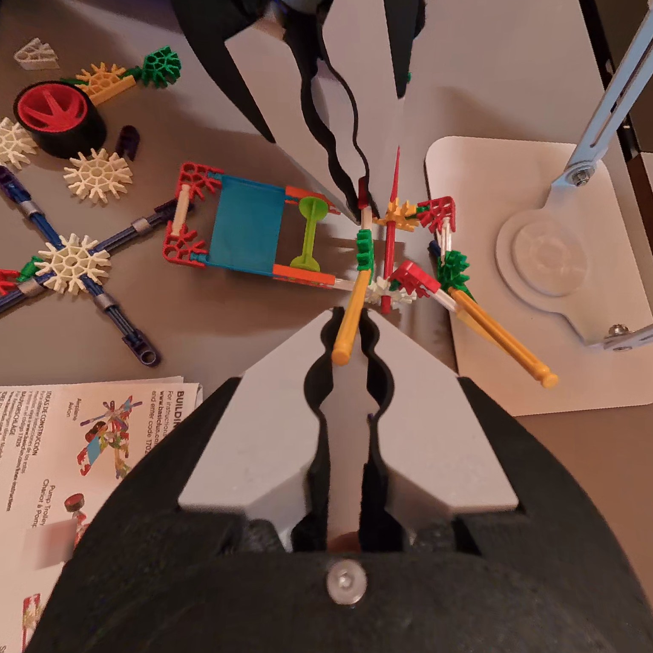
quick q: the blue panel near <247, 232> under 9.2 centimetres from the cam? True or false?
false
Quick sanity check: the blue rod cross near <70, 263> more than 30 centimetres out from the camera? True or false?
false
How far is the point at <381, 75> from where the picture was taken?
~0.147 metres
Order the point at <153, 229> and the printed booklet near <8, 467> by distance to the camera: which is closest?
the printed booklet near <8, 467>
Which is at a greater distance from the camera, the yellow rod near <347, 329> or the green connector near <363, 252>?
the green connector
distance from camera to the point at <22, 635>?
~0.152 metres
